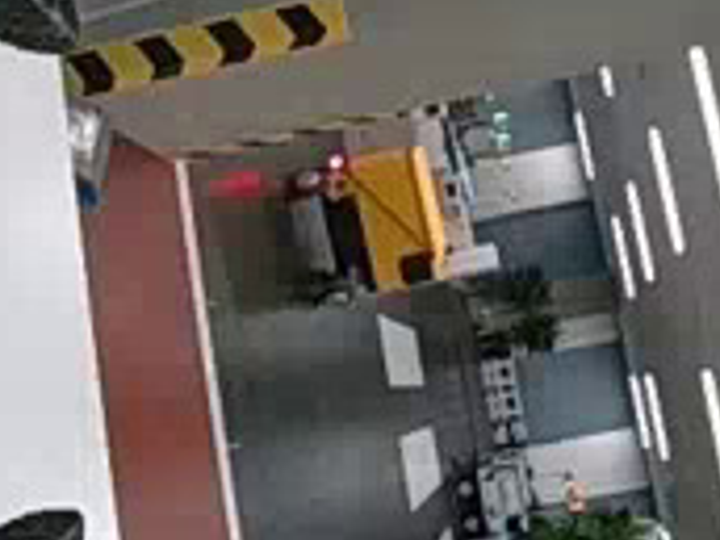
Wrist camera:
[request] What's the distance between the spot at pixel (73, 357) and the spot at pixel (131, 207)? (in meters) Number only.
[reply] 2.51
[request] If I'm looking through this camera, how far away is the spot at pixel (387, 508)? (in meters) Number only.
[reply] 5.80
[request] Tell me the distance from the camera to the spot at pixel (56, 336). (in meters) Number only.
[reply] 0.60
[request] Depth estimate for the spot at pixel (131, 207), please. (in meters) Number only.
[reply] 3.05
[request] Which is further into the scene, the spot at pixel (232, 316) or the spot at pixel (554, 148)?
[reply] spot at pixel (554, 148)
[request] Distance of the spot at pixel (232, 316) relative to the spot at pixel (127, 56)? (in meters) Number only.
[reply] 1.54
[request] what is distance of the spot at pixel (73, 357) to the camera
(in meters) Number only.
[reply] 0.62
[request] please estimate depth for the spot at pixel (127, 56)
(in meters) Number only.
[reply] 2.40
